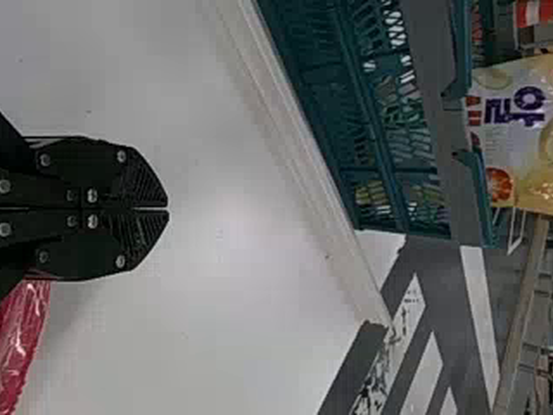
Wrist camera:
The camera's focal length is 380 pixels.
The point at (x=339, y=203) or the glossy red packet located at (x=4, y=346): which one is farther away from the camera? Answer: The point at (x=339, y=203).
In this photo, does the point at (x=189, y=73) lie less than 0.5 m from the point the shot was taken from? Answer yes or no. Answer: Yes.
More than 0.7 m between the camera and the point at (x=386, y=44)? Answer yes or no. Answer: No.
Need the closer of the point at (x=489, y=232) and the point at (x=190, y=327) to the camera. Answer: The point at (x=190, y=327).
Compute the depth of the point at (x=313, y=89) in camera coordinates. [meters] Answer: Approximately 0.360 m.
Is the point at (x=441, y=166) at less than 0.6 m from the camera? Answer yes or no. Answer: Yes.
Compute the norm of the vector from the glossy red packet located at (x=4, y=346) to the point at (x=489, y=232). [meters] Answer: Approximately 0.384 m.
